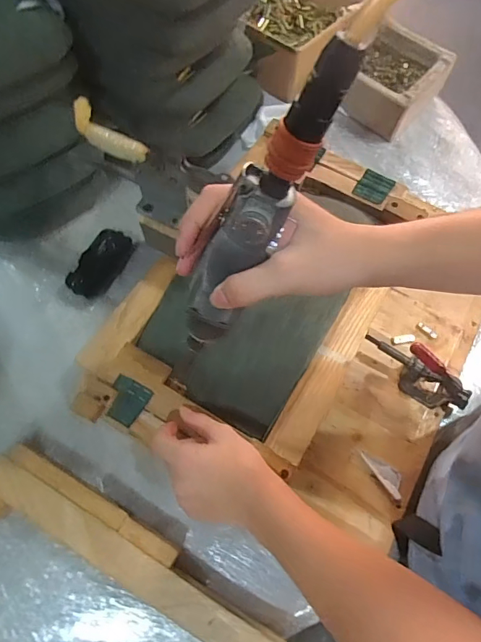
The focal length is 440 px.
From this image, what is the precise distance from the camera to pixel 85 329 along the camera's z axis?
61.1 centimetres

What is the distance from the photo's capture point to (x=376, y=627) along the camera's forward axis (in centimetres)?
29.4

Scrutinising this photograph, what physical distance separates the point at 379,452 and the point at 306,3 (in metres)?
0.870

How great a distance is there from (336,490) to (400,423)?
12.1 centimetres

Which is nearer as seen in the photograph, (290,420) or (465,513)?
(465,513)

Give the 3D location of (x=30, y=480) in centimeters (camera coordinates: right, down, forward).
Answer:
(-23.8, 18.1, 49.4)

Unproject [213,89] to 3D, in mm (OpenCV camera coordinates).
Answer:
(-40, -349, 655)

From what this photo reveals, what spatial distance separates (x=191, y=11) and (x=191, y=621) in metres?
0.674

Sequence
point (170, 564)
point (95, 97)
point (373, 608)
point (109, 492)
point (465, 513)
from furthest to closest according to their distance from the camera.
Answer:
point (95, 97) > point (109, 492) > point (170, 564) > point (465, 513) > point (373, 608)

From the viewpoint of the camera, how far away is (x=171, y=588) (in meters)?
0.456

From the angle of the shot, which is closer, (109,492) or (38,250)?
(109,492)

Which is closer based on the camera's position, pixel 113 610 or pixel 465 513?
pixel 465 513

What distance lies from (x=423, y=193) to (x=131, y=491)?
0.635 metres

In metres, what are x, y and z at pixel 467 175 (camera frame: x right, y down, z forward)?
(0.385, -0.247, 0.740)

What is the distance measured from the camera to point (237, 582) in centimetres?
49.7

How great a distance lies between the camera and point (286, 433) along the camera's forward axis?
49.3cm

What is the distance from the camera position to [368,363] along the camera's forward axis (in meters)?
0.588

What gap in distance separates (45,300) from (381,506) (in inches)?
20.75

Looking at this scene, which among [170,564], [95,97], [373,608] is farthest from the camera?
[95,97]

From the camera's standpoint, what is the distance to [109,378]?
517mm

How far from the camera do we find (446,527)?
382mm

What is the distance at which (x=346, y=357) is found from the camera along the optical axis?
1.793ft

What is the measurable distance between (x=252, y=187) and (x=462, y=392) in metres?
0.420
